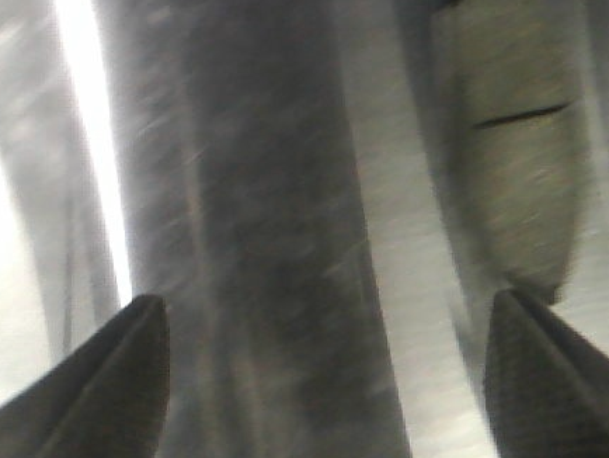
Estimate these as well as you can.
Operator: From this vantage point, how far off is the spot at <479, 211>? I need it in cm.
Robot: Its depth is about 22.5 cm.
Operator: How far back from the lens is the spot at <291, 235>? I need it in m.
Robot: Maybe 0.224 m.
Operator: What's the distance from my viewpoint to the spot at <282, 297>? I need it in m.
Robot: The camera is 0.222 m from the spot at <282, 297>.
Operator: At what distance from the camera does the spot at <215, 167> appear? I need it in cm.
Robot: Close to 22.2 cm.
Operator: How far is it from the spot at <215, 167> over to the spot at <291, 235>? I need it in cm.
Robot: Around 3.3 cm, point to point.
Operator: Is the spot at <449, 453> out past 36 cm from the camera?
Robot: no
